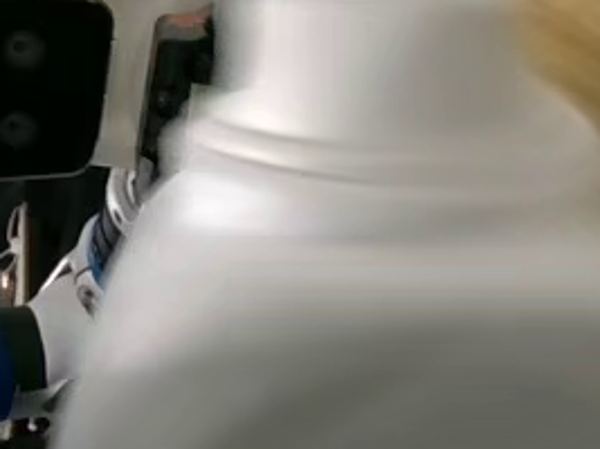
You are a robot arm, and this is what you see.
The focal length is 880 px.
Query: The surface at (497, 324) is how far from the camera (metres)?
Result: 0.06m
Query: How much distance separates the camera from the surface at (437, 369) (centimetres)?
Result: 6cm
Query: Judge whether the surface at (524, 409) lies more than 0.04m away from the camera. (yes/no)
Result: Yes
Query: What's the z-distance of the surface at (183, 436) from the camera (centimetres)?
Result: 7cm
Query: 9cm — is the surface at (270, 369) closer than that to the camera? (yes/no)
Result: Yes
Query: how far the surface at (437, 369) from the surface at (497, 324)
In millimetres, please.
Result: 5mm
